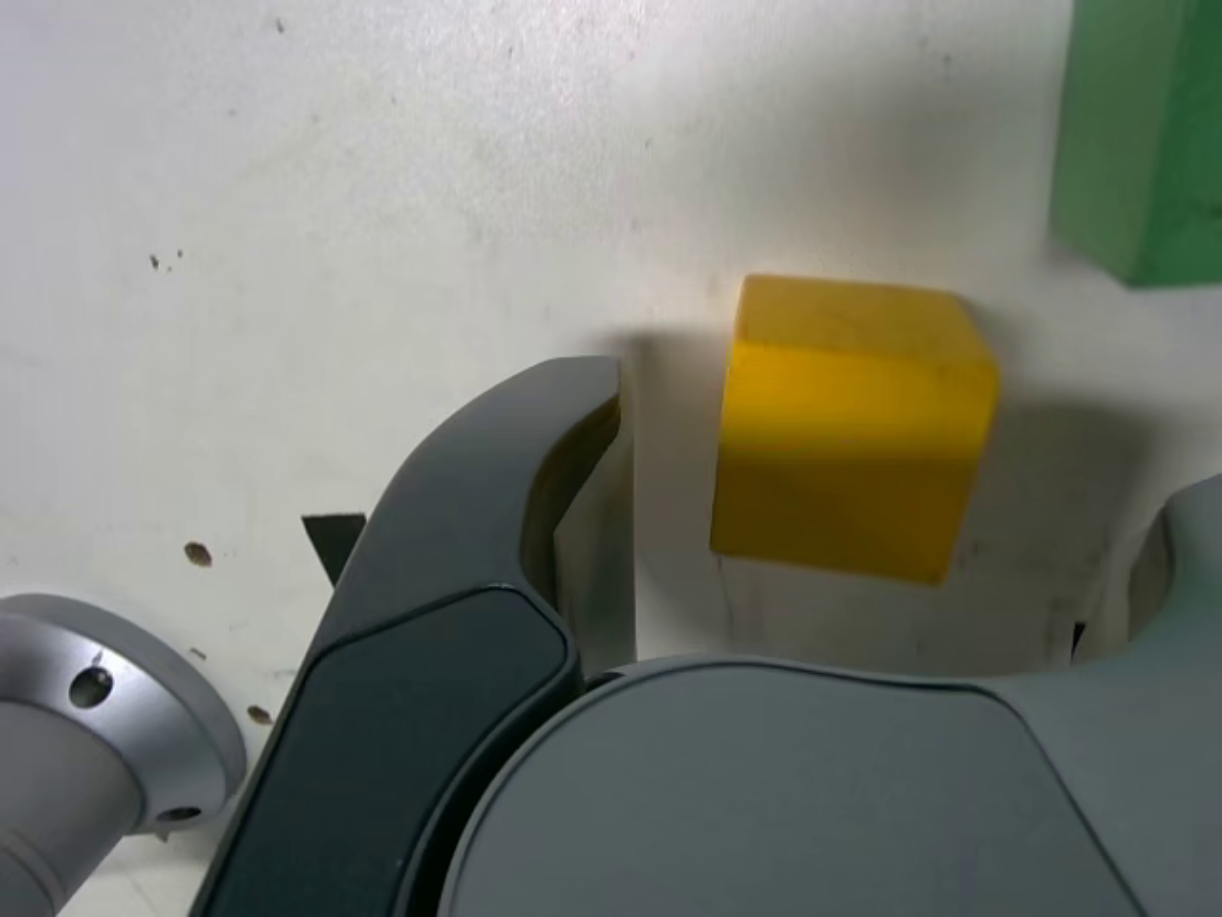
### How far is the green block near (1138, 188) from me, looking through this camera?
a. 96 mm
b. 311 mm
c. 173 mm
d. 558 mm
a.

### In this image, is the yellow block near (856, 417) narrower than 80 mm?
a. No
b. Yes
b.

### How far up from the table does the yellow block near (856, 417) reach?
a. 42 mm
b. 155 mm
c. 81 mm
a.

